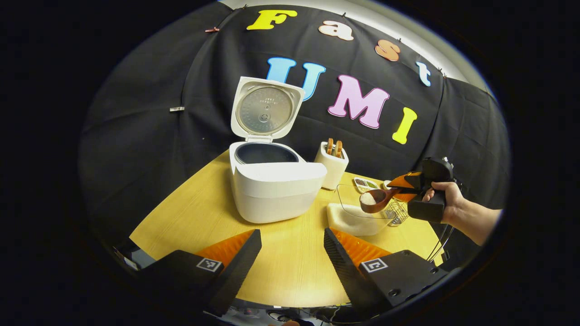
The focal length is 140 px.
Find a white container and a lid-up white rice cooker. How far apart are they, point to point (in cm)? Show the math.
White container: pixel (335, 163), depth ≈ 54.1 cm
Lid-up white rice cooker: pixel (277, 181), depth ≈ 28.5 cm
Offset across the image ≈ 20.4 cm
Depth offset = 54.1 - 28.5 = 25.6 cm
Distance = √(offset across the image² + depth offset²) = √(20.4² + 25.6²) = 32.7 cm
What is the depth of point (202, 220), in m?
0.31
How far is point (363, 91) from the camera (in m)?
0.66
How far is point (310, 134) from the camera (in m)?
0.80
